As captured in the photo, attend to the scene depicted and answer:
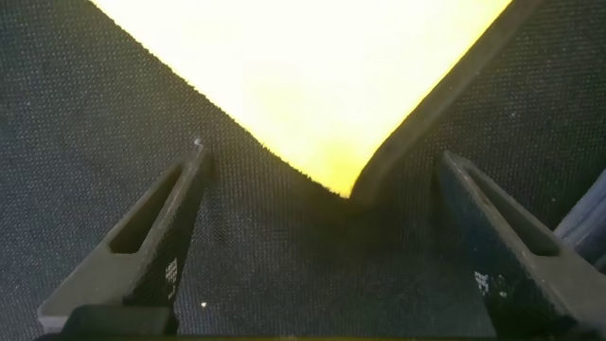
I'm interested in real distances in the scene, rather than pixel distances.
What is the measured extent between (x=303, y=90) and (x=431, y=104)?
51 millimetres

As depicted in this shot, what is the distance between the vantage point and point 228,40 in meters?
0.115

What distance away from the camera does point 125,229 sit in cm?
8.3

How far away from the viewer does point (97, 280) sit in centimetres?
6.9

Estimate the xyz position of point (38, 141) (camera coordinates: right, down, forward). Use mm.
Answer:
(-104, -13, 121)

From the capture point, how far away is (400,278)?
0.448 feet

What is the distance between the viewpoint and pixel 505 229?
0.084 m

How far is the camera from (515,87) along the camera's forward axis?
0.123m

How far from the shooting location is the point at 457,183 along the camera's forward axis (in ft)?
0.346

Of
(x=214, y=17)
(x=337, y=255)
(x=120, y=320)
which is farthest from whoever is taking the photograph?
(x=337, y=255)

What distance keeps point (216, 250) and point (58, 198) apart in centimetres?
6.8

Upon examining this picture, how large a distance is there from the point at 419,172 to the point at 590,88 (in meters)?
0.075

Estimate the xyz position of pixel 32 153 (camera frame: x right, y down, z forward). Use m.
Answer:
(-0.107, -0.008, 0.122)

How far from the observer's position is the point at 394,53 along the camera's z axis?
0.118 metres

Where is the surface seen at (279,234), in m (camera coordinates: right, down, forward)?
(-0.009, 0.026, 0.131)

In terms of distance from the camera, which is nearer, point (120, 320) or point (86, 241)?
point (120, 320)

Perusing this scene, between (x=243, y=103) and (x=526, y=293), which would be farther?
(x=243, y=103)

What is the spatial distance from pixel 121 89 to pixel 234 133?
4.6 centimetres

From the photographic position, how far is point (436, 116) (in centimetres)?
12.3

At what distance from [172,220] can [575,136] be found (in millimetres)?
157

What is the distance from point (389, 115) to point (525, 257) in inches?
2.66

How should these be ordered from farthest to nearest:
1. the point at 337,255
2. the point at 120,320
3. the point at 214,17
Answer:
the point at 337,255 → the point at 214,17 → the point at 120,320
